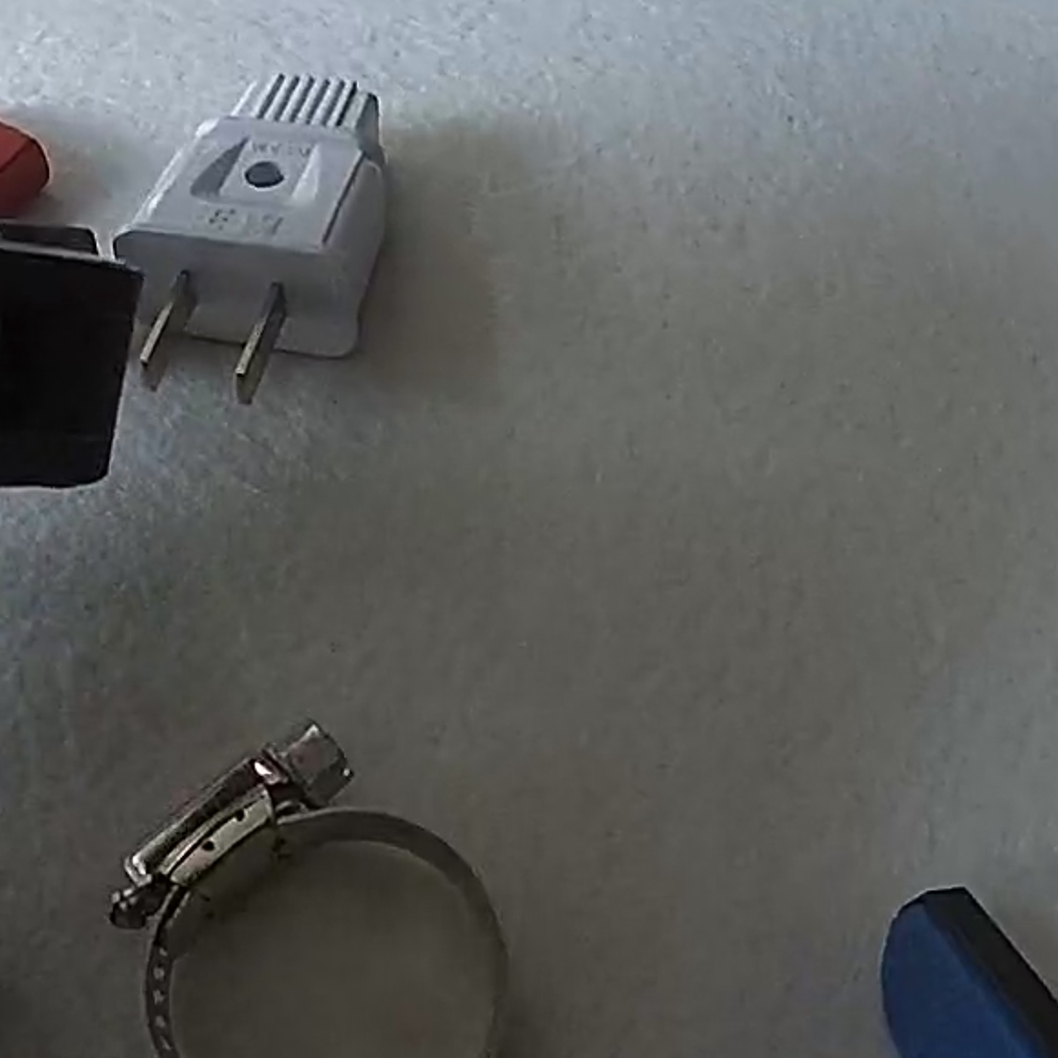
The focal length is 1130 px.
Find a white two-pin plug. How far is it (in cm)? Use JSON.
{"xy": [255, 237], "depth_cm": 13.6}
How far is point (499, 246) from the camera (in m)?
0.159
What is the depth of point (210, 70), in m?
0.181
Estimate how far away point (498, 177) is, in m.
0.167
